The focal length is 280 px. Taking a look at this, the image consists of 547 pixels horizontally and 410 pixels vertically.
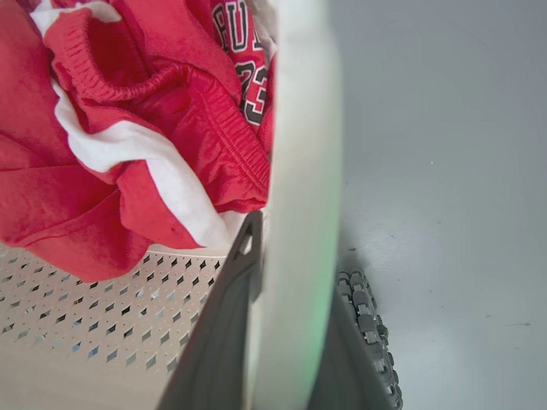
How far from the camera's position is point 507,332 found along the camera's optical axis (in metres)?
0.502

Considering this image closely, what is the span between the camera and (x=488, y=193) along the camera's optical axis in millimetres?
428

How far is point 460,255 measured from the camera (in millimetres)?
469

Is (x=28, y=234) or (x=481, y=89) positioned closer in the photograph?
(x=28, y=234)

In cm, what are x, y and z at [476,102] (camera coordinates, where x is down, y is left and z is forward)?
(-14.7, -28.9, 39.5)

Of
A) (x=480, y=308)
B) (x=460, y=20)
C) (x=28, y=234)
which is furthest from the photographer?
(x=480, y=308)

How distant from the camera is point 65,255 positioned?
161 millimetres

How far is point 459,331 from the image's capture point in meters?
0.521

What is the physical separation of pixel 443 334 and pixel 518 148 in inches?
13.89

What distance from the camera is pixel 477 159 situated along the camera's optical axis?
41.7cm

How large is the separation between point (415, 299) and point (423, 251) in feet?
0.325

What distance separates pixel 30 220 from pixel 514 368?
0.771 m

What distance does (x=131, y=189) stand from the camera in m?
0.157

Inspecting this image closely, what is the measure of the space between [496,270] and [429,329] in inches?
6.37

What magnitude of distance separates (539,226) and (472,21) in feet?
1.058

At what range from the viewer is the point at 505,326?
0.499 metres

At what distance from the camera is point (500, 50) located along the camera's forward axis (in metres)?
0.371

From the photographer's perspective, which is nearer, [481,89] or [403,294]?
[481,89]

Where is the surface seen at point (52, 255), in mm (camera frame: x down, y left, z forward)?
(30, 129, 160)

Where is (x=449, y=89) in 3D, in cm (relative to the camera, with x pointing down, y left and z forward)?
(-16.6, -25.2, 39.8)

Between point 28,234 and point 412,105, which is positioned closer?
point 28,234

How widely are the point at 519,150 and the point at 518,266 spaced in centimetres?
19.5

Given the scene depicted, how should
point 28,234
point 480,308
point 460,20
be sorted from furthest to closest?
point 480,308 → point 460,20 → point 28,234
